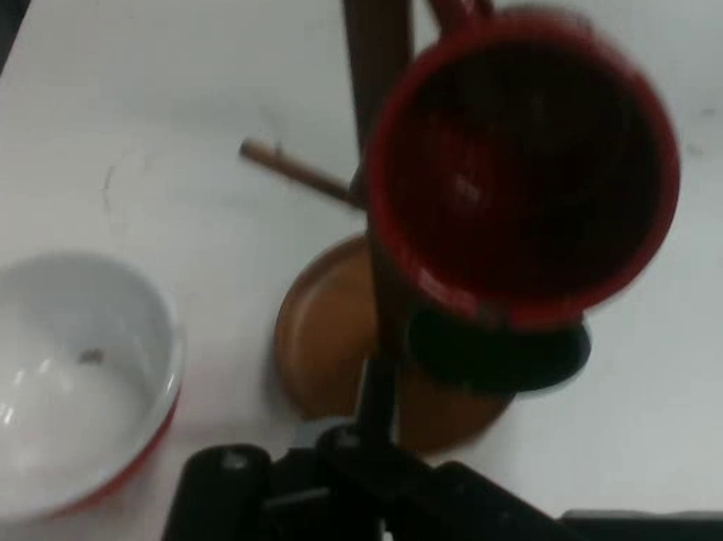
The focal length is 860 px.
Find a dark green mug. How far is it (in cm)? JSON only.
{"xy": [499, 354], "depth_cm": 42.7}
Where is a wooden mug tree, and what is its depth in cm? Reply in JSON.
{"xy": [372, 53], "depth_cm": 30.3}
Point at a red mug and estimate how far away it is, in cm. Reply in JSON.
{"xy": [522, 166], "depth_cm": 36.3}
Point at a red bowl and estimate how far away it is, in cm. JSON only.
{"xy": [70, 381], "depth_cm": 50.1}
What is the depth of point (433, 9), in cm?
27.6
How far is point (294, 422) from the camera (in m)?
0.49
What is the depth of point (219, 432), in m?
0.49
